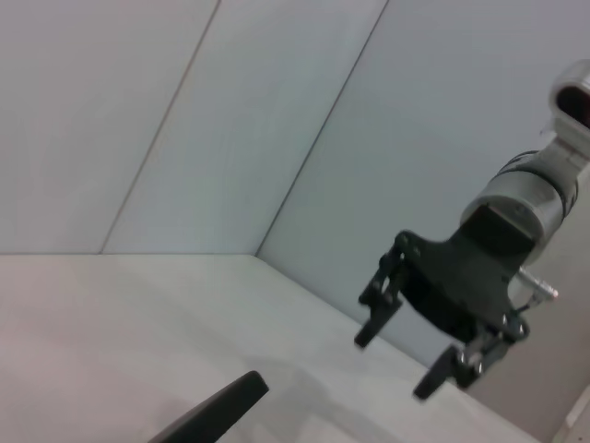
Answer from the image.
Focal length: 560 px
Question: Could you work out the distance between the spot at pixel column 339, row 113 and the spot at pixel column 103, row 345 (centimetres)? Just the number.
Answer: 59.9

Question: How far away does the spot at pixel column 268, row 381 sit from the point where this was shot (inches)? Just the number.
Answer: 21.8

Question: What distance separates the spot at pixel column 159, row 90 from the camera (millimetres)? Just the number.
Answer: 572

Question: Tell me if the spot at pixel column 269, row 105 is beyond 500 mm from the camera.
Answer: Yes

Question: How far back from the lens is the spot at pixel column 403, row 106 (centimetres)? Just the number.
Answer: 89.9

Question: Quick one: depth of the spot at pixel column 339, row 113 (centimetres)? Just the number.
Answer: 93.4

